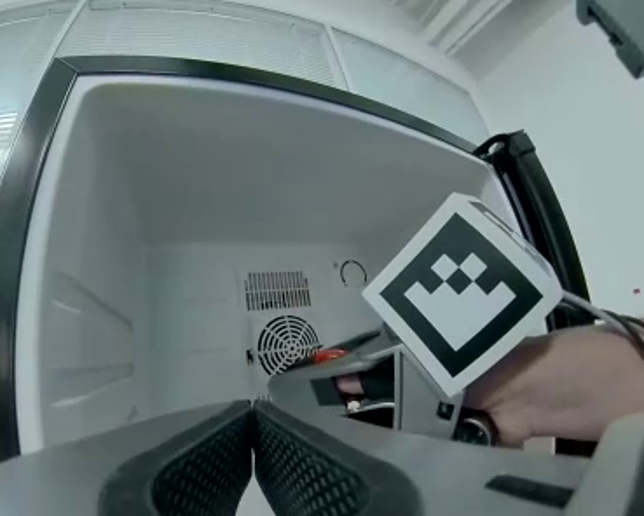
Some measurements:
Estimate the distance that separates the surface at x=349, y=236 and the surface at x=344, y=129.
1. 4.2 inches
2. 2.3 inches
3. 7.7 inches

3.

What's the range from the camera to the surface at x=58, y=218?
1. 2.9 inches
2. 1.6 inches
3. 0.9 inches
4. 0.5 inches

1.

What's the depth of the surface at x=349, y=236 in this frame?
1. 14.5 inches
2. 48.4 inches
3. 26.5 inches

1.

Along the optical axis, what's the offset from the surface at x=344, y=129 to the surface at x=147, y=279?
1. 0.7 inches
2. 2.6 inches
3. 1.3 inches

2.

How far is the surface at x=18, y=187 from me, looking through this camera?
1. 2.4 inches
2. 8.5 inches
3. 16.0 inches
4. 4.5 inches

1.

